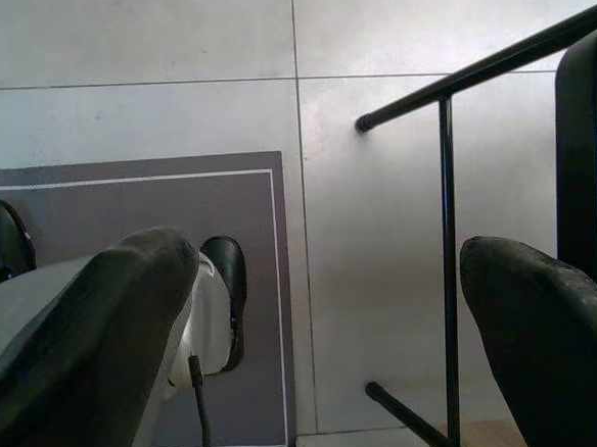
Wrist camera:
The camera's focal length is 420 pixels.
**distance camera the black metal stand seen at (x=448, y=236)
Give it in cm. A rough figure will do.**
Roughly 48 cm

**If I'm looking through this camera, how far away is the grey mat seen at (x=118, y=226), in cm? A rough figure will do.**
Roughly 62 cm

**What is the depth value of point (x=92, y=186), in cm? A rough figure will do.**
Roughly 62 cm

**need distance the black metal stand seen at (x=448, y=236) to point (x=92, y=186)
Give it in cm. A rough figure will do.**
Roughly 51 cm

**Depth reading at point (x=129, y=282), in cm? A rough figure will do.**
Roughly 7 cm

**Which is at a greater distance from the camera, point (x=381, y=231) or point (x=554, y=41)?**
Point (x=381, y=231)

